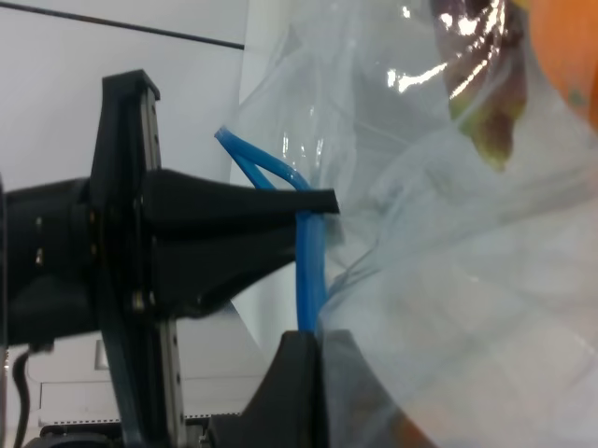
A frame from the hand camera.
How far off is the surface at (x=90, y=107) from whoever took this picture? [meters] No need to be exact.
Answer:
Roughly 0.74 m from the viewpoint.
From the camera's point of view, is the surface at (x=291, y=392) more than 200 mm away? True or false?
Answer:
false
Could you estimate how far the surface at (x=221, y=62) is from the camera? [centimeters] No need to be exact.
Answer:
Approximately 77 cm.
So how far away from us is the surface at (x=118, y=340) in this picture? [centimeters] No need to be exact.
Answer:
Somewhere near 19 cm.
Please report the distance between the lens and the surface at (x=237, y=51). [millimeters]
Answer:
The depth is 765 mm.
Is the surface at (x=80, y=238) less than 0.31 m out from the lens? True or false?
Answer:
true
